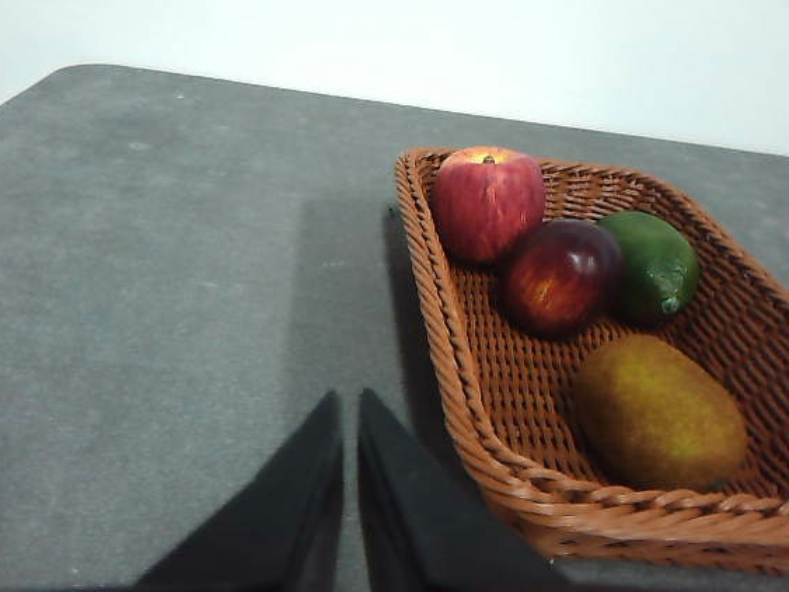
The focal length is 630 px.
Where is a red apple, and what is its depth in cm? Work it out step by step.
Location: (488, 195)
Edges: (487, 146), (487, 263)
Apparent size = 263 - 146 = 117 px
Real size ~ 7.3 cm
Depth = focal length * real size / apparent size = 630 * 7.3 / 117 = 39.3 cm
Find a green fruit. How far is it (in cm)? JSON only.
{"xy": [659, 275], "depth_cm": 34.5}
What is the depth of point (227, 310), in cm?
34.7
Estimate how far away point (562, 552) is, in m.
0.235
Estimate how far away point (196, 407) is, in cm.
28.4
